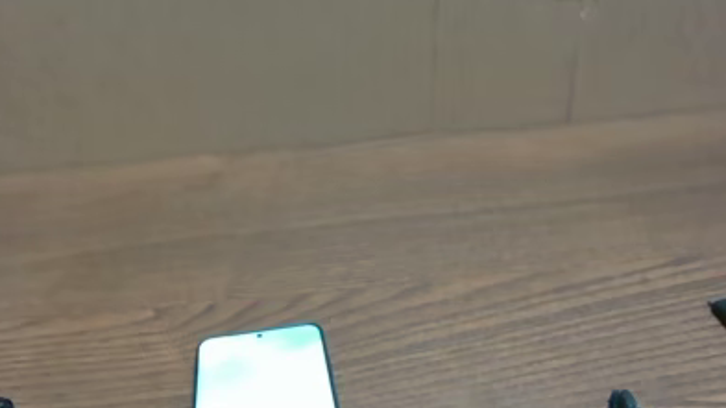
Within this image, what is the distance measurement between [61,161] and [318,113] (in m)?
0.272

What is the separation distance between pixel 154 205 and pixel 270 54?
186 millimetres

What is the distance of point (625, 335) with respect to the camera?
363 mm

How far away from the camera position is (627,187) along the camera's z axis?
1.720 feet

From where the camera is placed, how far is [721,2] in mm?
626

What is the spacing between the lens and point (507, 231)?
1.541 feet

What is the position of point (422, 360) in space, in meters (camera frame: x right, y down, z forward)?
(0.033, 0.091, 0.347)

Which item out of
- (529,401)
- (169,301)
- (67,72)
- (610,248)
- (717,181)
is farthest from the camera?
(67,72)

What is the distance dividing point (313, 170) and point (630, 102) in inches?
13.83

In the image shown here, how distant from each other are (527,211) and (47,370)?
367 mm

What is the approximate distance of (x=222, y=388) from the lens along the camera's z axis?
1.041ft

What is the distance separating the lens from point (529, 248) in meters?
0.448

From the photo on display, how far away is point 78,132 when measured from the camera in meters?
0.592

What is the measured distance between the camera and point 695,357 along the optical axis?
34.5 cm

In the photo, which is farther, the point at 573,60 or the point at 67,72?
the point at 573,60

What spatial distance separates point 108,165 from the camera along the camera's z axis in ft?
1.989

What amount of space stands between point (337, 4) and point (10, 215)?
35.8cm

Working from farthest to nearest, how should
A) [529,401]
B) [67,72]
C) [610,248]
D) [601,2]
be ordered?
1. [601,2]
2. [67,72]
3. [610,248]
4. [529,401]

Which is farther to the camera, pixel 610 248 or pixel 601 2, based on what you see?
pixel 601 2

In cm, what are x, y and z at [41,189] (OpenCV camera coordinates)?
(-31.5, -1.5, 56.3)

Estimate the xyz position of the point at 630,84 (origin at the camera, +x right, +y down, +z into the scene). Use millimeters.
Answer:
(278, -125, 652)

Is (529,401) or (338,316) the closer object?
(529,401)

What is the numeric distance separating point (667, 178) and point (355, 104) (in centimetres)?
29.4
